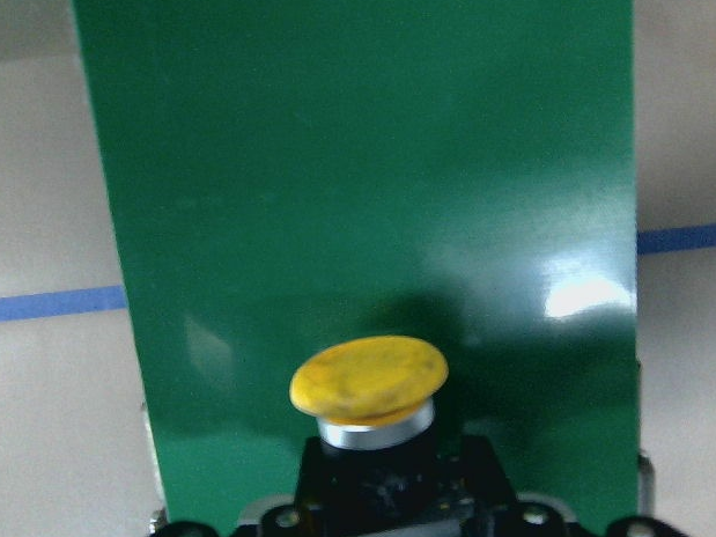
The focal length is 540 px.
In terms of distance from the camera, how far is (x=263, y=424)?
157 millimetres

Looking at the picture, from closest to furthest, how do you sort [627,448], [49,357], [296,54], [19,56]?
[296,54], [627,448], [19,56], [49,357]

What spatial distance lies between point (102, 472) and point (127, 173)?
16.0cm

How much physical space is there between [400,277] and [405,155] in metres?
0.033

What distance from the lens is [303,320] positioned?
0.151 meters

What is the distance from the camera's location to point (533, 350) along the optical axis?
154mm

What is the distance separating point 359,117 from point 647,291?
0.166 meters

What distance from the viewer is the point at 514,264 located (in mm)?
150

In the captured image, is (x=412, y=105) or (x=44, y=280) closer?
(x=412, y=105)

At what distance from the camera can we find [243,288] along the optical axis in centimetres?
15.1

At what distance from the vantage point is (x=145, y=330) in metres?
0.155

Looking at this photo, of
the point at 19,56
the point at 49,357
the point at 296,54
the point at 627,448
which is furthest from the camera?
the point at 49,357

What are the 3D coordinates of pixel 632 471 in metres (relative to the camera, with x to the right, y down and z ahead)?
(0.084, 0.062, 0.164)

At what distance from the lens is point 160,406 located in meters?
0.159

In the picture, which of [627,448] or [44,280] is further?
[44,280]

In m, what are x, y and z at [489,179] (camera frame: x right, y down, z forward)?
(0.036, -0.024, 0.146)

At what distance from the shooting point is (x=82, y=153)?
8.51 inches

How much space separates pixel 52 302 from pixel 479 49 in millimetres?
195

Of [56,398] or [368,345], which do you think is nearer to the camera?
[368,345]

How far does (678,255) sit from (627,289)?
0.336ft

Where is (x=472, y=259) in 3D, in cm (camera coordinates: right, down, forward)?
(3.2, -0.2, 14.9)

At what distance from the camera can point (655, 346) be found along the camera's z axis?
0.241 m

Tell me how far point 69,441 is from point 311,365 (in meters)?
0.159
